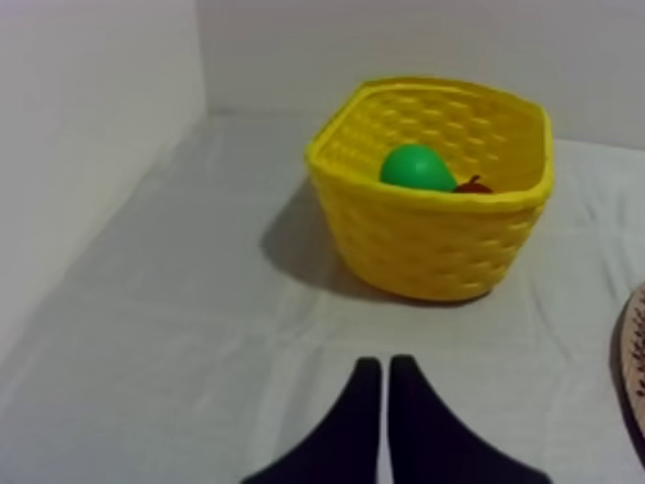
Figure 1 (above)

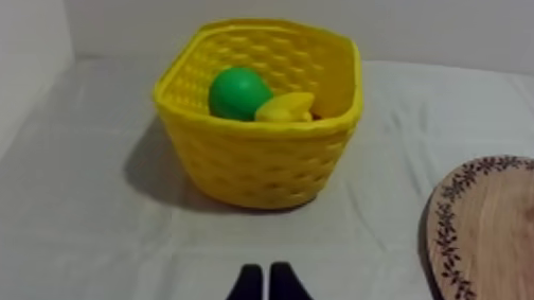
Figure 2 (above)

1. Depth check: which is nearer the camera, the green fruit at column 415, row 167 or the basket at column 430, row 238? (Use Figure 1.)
basket
